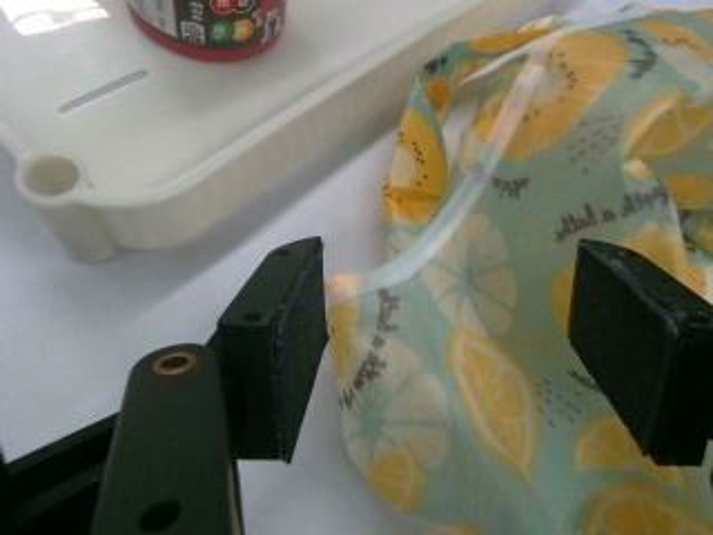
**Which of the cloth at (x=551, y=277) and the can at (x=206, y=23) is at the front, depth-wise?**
the cloth

